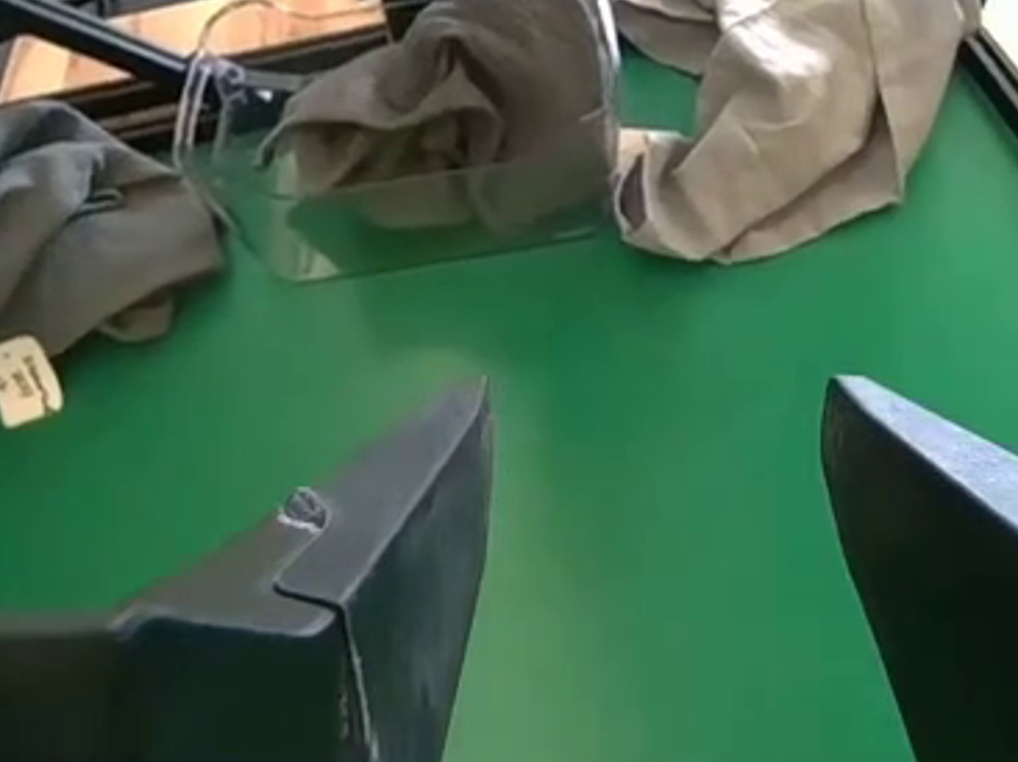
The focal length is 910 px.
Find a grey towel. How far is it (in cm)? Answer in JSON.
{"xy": [26, 232], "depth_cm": 53.0}
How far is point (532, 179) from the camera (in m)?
0.551
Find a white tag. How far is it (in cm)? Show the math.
Position in the image: (15, 368)
Endpoints: (1, 343), (33, 418)
Size in pixels = sqrt((33 - 1)^2 + (418 - 343)^2) = 82 px
True size: about 4.8 cm
Depth = focal length * true size / size in pixels = 910 * 4.8 / 82 = 53.3 cm
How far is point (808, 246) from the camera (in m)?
0.563
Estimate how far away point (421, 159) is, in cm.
57.3
